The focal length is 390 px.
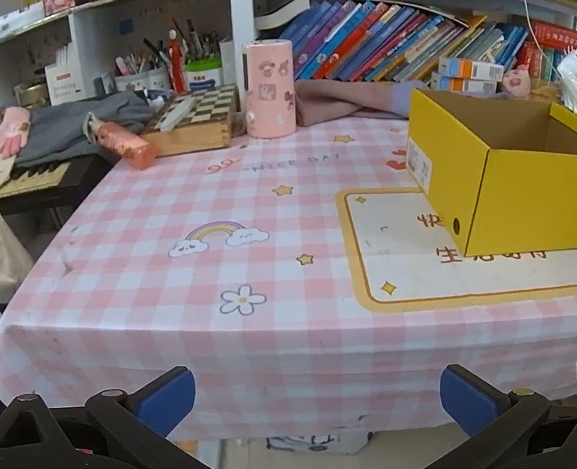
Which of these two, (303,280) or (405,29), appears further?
(405,29)

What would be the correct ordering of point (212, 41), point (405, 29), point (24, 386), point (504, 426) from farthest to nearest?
1. point (212, 41)
2. point (405, 29)
3. point (24, 386)
4. point (504, 426)

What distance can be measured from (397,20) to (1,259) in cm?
93.6

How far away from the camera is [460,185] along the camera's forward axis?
0.352m

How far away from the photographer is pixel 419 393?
0.326 meters

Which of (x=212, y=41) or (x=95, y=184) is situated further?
(x=212, y=41)

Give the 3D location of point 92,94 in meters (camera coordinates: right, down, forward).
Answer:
(-0.492, -0.358, 0.849)

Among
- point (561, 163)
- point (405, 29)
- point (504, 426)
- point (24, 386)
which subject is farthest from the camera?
point (405, 29)

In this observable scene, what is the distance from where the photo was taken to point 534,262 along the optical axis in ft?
1.132

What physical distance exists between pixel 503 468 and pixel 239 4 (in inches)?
31.13

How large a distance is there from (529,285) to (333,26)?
2.215 ft

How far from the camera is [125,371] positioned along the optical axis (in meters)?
0.326

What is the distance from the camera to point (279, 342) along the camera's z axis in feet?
0.985

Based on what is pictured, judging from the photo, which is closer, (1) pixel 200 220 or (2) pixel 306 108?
(1) pixel 200 220

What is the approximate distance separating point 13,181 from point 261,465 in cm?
85.6

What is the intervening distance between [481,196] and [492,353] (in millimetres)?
141

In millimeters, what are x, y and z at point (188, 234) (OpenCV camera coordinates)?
(-108, -1, 413)

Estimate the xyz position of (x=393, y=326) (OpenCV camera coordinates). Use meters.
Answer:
(0.082, 0.071, 0.293)

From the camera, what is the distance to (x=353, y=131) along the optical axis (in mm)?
653

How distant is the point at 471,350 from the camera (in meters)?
0.296

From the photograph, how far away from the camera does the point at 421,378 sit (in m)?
0.315

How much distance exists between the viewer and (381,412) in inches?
13.47

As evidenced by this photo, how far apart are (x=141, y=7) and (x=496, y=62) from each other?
36.47 inches
